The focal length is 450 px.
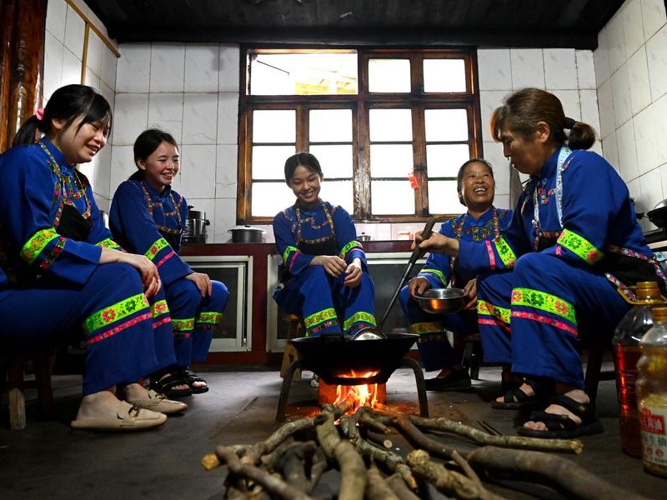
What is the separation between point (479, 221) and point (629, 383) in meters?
1.41

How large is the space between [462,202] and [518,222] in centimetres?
73

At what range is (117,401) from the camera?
146cm

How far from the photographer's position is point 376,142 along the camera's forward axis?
435 centimetres

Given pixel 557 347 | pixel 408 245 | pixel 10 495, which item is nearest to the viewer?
pixel 10 495

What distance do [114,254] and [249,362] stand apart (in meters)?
2.04

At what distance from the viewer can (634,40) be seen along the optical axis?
3748mm

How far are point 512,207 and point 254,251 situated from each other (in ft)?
7.70

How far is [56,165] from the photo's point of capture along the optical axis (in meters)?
1.54

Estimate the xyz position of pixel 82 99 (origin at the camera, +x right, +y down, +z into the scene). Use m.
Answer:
(-0.86, -0.52, 1.55)

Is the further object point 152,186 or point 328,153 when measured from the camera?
point 328,153

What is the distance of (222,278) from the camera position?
11.4 ft

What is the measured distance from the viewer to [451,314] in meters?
2.18

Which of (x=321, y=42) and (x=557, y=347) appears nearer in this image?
(x=557, y=347)

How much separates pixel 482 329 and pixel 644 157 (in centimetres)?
284

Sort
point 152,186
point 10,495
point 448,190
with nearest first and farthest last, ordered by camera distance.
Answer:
point 10,495
point 152,186
point 448,190

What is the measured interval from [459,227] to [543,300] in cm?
113

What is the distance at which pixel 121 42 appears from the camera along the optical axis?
434 centimetres

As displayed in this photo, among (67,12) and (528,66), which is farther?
(528,66)

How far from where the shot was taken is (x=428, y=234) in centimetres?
181

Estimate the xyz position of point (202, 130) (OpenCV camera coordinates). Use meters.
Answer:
(-1.25, -1.14, 4.29)

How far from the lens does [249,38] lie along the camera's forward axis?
4350 millimetres

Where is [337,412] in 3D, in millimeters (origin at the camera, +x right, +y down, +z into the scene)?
(11, 478, 1319)
